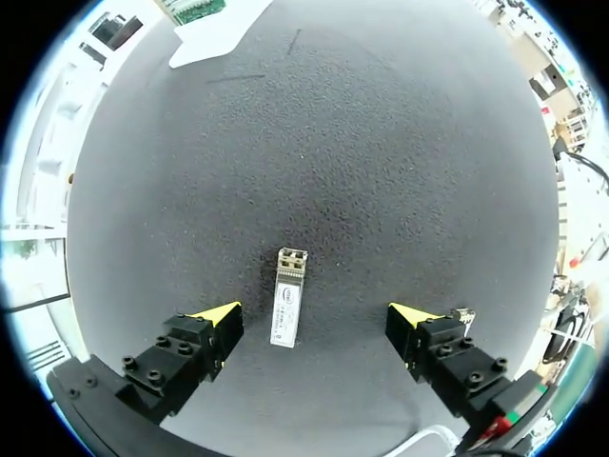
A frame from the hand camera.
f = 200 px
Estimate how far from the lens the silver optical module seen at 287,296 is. 99 millimetres
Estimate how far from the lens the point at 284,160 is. 108 millimetres
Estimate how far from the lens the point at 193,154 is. 110 millimetres
